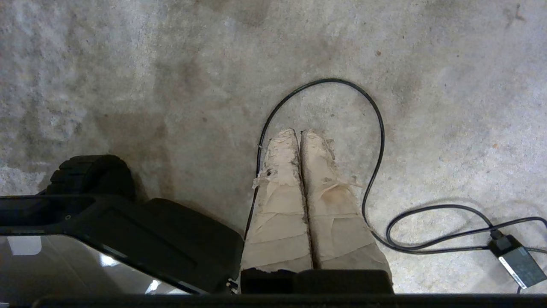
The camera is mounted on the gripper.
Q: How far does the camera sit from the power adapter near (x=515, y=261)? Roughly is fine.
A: 50cm.
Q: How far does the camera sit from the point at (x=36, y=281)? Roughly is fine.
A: 28cm.
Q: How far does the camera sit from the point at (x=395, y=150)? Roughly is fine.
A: 46cm.
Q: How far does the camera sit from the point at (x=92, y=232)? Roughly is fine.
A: 26cm.
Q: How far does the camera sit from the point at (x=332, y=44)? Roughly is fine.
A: 41cm.
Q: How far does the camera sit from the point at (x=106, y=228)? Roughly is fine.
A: 28cm.
